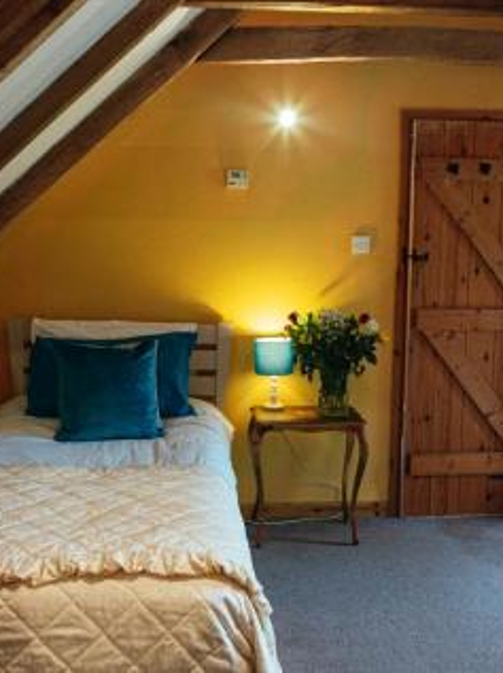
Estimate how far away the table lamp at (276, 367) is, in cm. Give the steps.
Opposite edges: (274, 336), (274, 409)
Physical size ≈ 37.7 cm
Size in pixels = 409 - 336 = 73 px
Focal length ≈ 630 px
Distance = focal length * physical size / size in pixels = 630 * 37.7 / 73 = 325.4 cm
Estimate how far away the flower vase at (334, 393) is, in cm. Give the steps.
Opposite edges: (334, 370), (332, 416)
Physical size ≈ 24.2 cm
Size in pixels = sqrt((334 - 332)^2 + (416 - 370)^2) = 46 px
Distance = focal length * physical size / size in pixels = 630 * 24.2 / 46 = 331.4 cm
